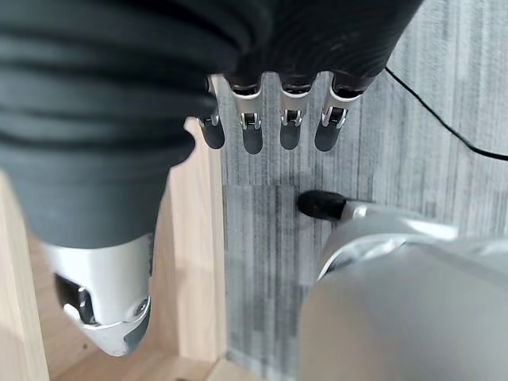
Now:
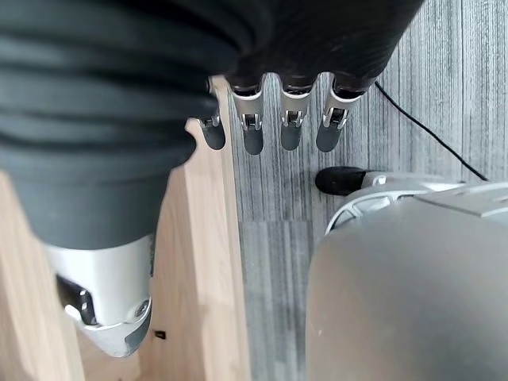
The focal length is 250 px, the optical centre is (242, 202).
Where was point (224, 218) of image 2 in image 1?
[208, 178]
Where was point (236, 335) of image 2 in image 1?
[214, 301]
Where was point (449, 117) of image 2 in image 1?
[442, 81]
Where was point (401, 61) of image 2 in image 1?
hidden
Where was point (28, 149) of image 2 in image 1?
on the gripper
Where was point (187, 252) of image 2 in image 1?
[167, 213]
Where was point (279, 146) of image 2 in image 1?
[269, 106]
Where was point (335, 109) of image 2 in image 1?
on the gripper
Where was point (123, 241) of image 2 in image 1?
on the gripper
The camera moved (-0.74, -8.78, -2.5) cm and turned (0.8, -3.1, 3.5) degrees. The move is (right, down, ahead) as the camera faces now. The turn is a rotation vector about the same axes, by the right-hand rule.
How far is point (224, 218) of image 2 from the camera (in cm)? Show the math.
In image 1: (208, 178)
Lens distortion: small
Without the rotation = (208, 178) rotated by (-0.8, 3.1, -3.5) degrees = (220, 183)
Disparity in y = 183 − 218 = -35 px
Pixels from centre = 183 − 202 = -19 px
Depth = (focal length × move down − pixels from centre × move ahead) / disparity = (250 × (-8.78) − (-19) × (-2.5)) / (-35) = (-2195 − 47.5) / (-35) = -2242.5 / (-35) = 64.1 cm
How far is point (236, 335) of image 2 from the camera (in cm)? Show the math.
In image 1: (214, 301)
Lens distortion: small
Without the rotation = (214, 301) rotated by (-0.8, 3.1, -3.5) degrees = (234, 306)
Disparity in y = 306 − 335 = -29 px
Pixels from centre = 306 − 202 = 104 px
Depth = (focal length × move down − pixels from centre × move ahead) / disparity = (250 × (-8.78) − 104 × (-2.5)) / (-29) = (-2195 − (-260)) / (-29) = -1935 / (-29) = 66.7 cm
